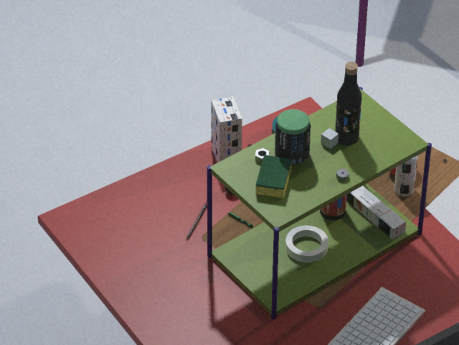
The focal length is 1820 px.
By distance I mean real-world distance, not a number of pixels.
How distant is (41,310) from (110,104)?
91.9 centimetres

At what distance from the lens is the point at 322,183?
4.393 m

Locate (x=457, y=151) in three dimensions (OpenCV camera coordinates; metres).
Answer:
(0.728, -0.068, 5.836)

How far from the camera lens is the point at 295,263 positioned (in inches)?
181.48

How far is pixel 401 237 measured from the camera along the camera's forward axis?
467.7 cm

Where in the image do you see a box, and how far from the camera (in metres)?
(226, 128), 4.784 metres

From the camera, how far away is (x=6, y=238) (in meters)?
5.548

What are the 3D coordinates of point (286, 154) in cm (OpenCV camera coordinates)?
(13.8, -4.4, 441.3)

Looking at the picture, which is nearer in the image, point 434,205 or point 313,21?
point 434,205

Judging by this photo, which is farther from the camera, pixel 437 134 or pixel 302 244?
pixel 437 134

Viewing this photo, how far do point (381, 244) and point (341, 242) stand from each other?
10.2cm

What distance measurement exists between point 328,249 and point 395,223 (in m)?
0.184

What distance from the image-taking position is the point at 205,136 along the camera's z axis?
588.1 cm

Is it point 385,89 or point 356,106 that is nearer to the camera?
point 356,106

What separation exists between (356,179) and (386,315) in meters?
0.352

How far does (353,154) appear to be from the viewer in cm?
446.9

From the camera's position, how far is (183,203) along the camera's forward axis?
4789 millimetres

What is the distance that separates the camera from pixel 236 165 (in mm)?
4438
